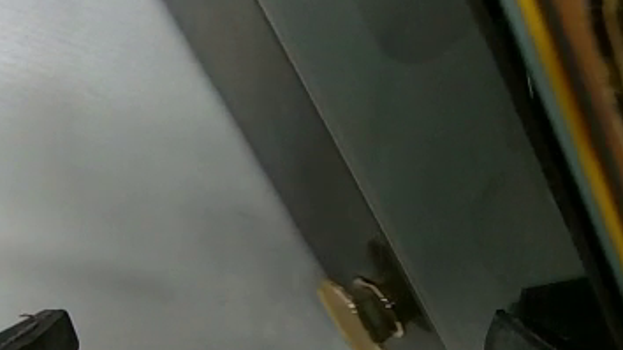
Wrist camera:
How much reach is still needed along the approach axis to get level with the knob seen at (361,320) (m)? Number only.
0.041
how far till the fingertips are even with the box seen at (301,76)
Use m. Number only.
0.054
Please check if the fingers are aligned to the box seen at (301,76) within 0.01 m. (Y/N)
N
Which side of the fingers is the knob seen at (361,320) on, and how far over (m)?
0.027 right
